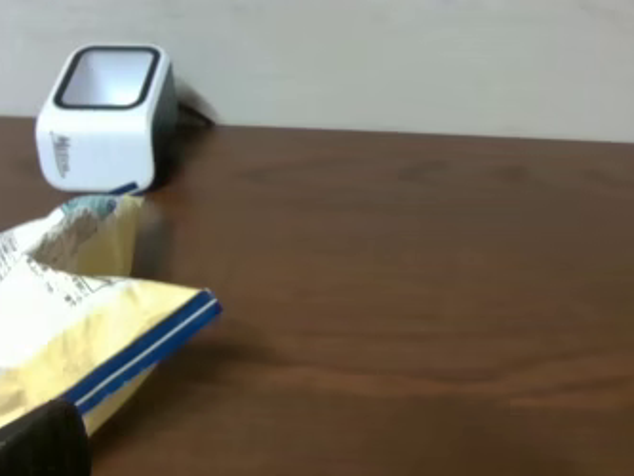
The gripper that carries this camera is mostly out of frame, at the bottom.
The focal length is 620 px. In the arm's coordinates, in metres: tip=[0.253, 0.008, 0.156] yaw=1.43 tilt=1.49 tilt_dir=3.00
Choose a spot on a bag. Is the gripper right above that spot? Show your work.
Bag: pixel (37, 336)
Spot straight below the gripper: below the picture
Gap right in the picture: about -0.141 m
Gap up in the picture: about 0.127 m
Picture right, in the arm's axes = (cos(yaw), sin(yaw)) = (cos(1.43), sin(1.43)) = (0.140, 0.990)
Picture up, in the arm's axes = (-sin(yaw), cos(yaw)) = (-0.990, 0.140)
Move = gap right * picture right + gap up * picture up = -0.141 * (0.140, 0.990) + 0.127 * (-0.990, 0.140) = (-0.145, -0.122) m
New position = tip + move = (0.253, 0.008) + (-0.145, -0.122) = (0.108, -0.114) m
Distance to move = sqrt((-0.145)^2 + (-0.122)^2) = 0.189 m
Lined up (within 0.02 m)? 0.189 >= 0.02, so no
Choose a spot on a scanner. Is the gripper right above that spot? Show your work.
Scanner: pixel (105, 117)
Spot straight below the gripper: below the picture
Gap right in the picture: about -0.216 m
Gap up in the picture: about 0.376 m
Picture right, in the arm's axes = (cos(yaw), sin(yaw)) = (cos(1.43), sin(1.43)) = (0.140, 0.990)
Picture up, in the arm's axes = (-sin(yaw), cos(yaw)) = (-0.990, 0.140)
Move = gap right * picture right + gap up * picture up = -0.216 * (0.140, 0.990) + 0.376 * (-0.990, 0.140) = (-0.402, -0.161) m
New position = tip + move = (0.253, 0.008) + (-0.402, -0.161) = (-0.149, -0.153) m
Distance to move = sqrt((-0.402)^2 + (-0.161)^2) = 0.433 m
Lined up (within 0.02 m)? 0.433 >= 0.02, so no
